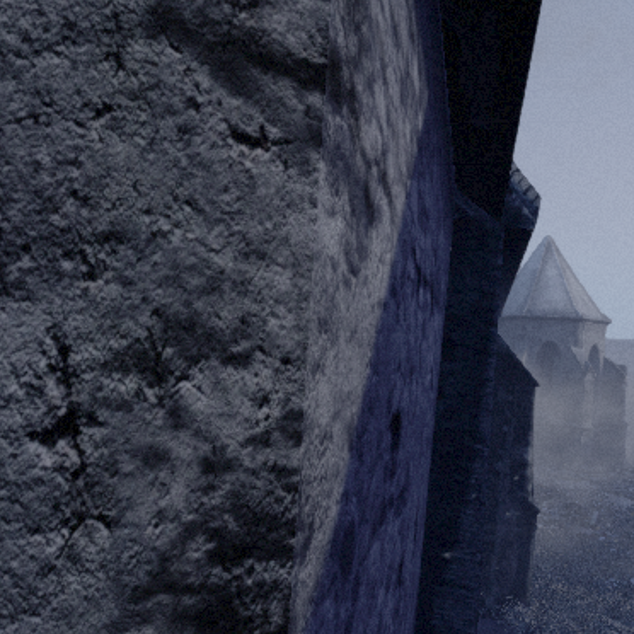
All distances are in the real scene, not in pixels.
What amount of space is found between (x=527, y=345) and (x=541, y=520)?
11.4 meters

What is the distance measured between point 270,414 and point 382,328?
103 centimetres

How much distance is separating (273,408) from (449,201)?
4987 mm

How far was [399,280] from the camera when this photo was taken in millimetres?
2449

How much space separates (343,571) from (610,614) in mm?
11296

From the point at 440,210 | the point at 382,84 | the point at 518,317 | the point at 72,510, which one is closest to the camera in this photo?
the point at 72,510

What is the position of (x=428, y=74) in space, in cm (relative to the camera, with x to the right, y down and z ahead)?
(64, -135, 310)

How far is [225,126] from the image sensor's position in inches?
42.6

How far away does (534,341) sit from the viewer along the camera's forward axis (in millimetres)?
25993

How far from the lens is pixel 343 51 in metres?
1.33

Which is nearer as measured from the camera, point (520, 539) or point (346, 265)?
point (346, 265)

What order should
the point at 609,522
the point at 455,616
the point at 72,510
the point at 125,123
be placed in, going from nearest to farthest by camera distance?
the point at 72,510, the point at 125,123, the point at 455,616, the point at 609,522

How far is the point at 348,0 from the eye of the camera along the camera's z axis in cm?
135

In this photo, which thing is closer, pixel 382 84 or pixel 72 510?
pixel 72 510

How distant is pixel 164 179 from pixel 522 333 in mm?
27409

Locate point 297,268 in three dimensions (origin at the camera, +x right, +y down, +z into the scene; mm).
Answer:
(-34, -97, 1158)

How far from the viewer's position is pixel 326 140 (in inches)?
48.4

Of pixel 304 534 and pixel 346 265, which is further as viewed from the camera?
pixel 346 265

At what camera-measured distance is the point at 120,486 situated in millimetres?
966

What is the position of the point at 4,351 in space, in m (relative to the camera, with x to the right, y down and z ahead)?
(-0.46, 0.06, 0.89)

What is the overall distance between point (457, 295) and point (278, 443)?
6.11m

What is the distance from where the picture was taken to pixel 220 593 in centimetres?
105

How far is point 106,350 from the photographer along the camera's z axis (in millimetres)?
961
